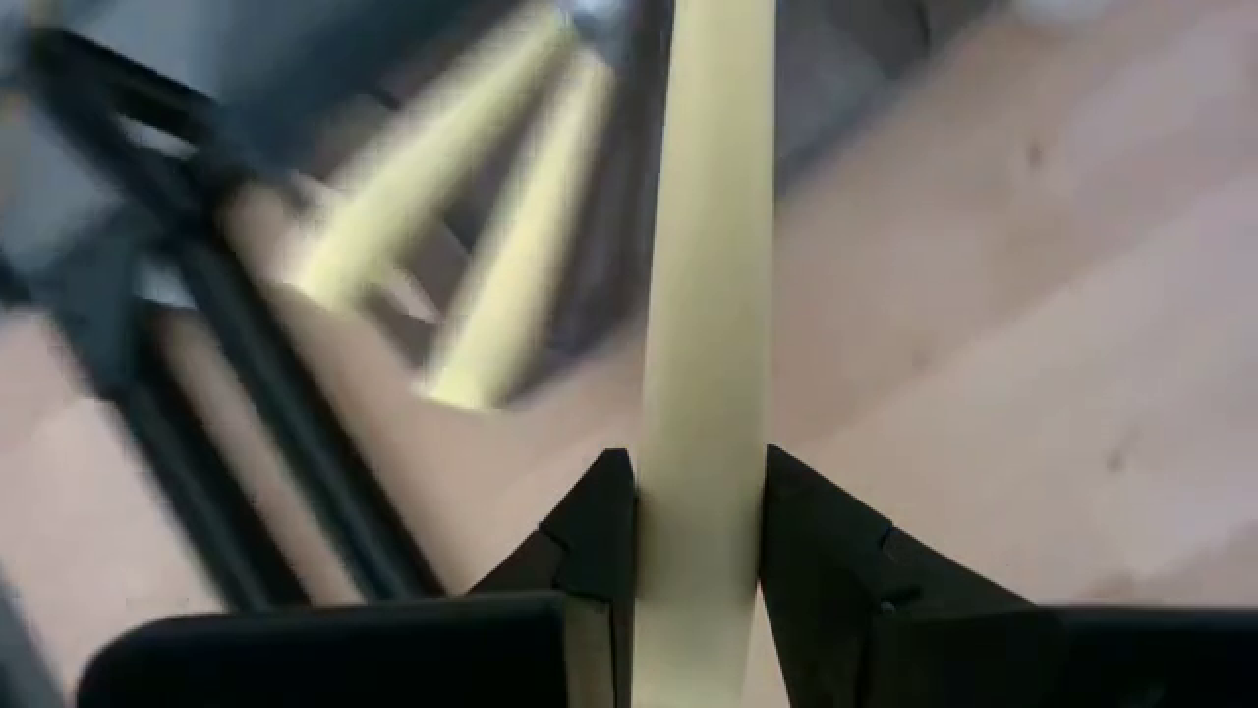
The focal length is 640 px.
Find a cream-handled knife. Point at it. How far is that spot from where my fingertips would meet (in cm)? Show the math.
Where the fingertips would meet: pixel (692, 471), depth ≈ 11.0 cm
Cream-handled knife: pixel (702, 295), depth ≈ 8.9 cm
Ahead = object depth - fingertip depth = 8.9 - 11.0 = -2.1 cm
Right of the fingertips ≈ -0.1 cm
Down from the fingertips ≈ -2.8 cm
Total distance = √(ahead² + right² + down²) = √((-2.1)² + (-0.1)² + (-2.8)²) = 3.5 cm
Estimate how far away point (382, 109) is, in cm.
24.3
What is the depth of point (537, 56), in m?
0.17
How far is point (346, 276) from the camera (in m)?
0.15
